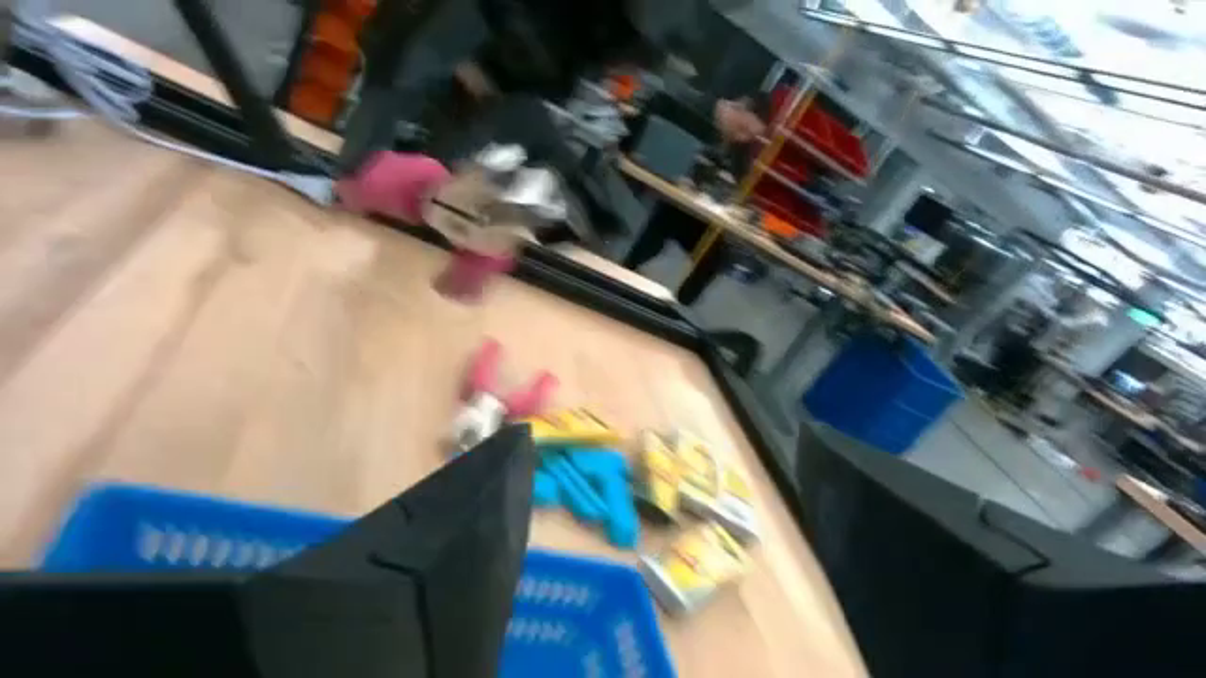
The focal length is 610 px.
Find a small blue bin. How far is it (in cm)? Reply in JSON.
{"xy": [880, 394], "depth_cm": 322.6}
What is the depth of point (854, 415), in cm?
333.0
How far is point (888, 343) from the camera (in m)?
3.29
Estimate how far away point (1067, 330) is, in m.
5.09
